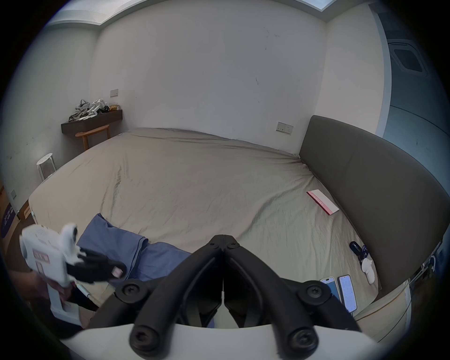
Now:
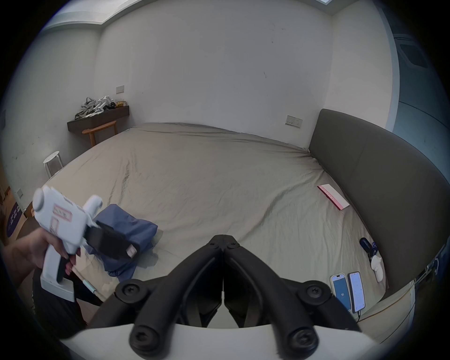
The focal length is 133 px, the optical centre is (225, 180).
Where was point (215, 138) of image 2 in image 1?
[206, 145]
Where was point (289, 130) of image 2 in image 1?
[279, 137]
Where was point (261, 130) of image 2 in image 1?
[252, 136]
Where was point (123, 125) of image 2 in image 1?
[116, 129]
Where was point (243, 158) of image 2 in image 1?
[233, 165]
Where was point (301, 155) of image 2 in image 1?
[291, 161]
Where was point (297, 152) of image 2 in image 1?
[287, 159]
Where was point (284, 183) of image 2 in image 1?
[273, 190]
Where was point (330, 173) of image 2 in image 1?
[320, 179]
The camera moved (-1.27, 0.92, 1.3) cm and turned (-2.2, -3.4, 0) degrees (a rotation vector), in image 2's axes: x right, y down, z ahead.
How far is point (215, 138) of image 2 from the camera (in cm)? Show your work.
Same point in image 1: (206, 145)
Lens distortion: small
With the camera's turn undone = (206, 145) rotated by (2.2, 3.4, 0) degrees = (214, 140)
Parallax in y = 140 - 138 = 2 px, too small to triangulate
Estimated depth ~ 107.8 cm
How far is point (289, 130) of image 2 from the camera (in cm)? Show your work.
Same point in image 1: (279, 137)
Lens distortion: too large to triangulate
Estimated depth ~ 124.5 cm
